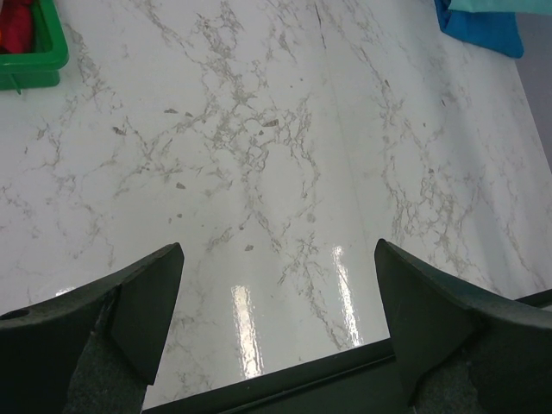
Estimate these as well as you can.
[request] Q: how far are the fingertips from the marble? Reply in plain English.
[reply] I'd put it at 31.3 cm.
